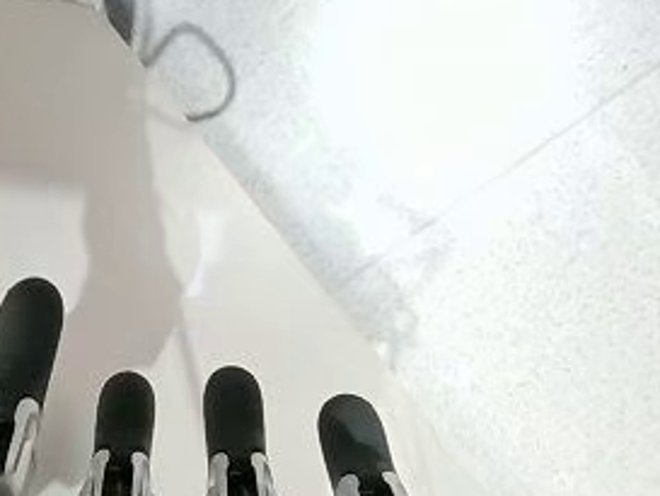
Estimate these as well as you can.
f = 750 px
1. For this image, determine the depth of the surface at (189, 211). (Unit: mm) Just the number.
361
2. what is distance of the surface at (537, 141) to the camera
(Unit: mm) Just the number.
650
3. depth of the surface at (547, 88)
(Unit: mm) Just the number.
641
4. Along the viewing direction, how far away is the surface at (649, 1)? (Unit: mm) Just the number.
634
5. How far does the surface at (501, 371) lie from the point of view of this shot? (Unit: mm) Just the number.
692
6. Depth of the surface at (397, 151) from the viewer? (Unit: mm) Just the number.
638
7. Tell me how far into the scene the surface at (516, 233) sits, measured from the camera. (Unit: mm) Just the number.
666
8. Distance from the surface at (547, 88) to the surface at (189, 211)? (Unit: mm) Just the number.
373
